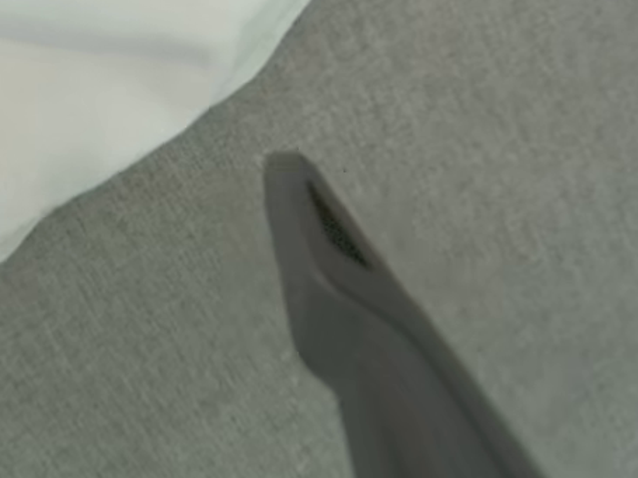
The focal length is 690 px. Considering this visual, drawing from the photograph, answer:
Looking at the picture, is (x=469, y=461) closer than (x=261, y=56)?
Yes

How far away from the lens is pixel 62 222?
14.8cm

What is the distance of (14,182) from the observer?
13.3cm

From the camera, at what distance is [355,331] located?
0.083 m

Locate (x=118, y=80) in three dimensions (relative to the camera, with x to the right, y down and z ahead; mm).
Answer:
(-38, -31, 129)

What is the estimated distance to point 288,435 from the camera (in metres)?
0.193

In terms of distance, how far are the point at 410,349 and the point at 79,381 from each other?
0.109 meters

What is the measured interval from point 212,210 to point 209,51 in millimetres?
46

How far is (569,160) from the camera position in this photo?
0.205 metres

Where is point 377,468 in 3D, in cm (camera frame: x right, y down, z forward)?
(0.5, 2.3, 7.7)

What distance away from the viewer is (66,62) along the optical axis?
12.5 cm

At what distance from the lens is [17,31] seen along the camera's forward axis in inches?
4.57

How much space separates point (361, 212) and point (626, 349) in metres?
0.101

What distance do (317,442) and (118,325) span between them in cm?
6.5

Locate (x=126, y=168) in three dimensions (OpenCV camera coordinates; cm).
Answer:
(-4.2, -1.5, 15.0)

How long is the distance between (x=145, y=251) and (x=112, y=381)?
0.034 m

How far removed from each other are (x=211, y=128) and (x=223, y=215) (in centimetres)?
2.1

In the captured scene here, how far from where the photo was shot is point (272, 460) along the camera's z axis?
0.636ft

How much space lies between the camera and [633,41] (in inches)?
8.01
